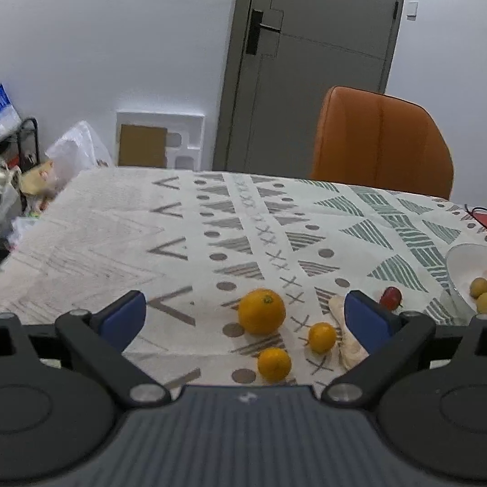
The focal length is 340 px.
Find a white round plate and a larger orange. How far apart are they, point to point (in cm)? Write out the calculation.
White round plate: at (468, 260), depth ≈ 37.0 cm
Larger orange: at (262, 309), depth ≈ 25.5 cm
Offset across the image ≈ 27.9 cm
Depth offset = 37.0 - 25.5 = 11.5 cm
Distance = √(offset across the image² + depth offset²) = √(27.9² + 11.5²) = 30.2 cm
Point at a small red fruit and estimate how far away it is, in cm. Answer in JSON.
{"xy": [390, 297], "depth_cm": 30.4}
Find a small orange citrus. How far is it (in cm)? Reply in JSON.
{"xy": [322, 334], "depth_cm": 25.3}
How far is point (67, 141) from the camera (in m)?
1.394
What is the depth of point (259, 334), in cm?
26.2
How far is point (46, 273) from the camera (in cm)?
27.6
